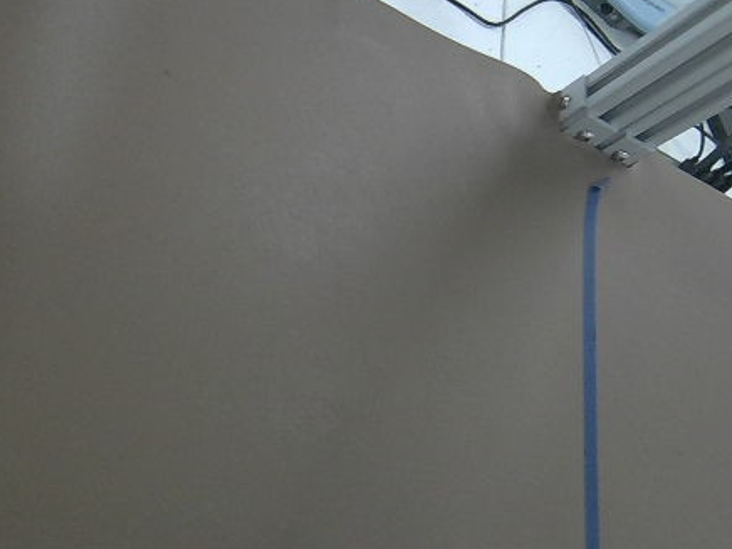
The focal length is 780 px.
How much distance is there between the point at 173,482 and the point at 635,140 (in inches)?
14.44

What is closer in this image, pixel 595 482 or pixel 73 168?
pixel 73 168

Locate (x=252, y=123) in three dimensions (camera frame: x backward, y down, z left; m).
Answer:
(-0.388, -0.076, 0.057)

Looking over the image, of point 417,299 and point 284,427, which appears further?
point 417,299

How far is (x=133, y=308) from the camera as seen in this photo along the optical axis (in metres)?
0.321

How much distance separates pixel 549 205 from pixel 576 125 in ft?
0.197

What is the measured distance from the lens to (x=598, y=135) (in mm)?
512

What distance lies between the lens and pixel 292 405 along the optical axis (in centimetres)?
34.7

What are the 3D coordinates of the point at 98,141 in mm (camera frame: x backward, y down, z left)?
(-339, -59, 118)

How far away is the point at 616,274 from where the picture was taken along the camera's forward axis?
19.76 inches

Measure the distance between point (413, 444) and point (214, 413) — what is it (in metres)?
0.102

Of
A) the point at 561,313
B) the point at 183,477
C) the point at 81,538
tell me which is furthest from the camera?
the point at 561,313

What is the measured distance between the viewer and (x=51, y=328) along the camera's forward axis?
0.300 m

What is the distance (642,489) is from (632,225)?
173 mm

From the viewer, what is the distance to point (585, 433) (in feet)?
1.439

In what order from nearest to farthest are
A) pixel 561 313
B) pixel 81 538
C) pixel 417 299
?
pixel 81 538 < pixel 417 299 < pixel 561 313

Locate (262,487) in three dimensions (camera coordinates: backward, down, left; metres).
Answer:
(-0.326, 0.090, 0.043)

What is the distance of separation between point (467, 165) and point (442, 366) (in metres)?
0.129

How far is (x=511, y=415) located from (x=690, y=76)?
0.221m

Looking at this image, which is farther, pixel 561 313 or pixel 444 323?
pixel 561 313

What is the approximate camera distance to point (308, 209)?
1.275 ft

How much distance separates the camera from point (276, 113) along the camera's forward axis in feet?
1.308

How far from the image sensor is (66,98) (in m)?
0.338
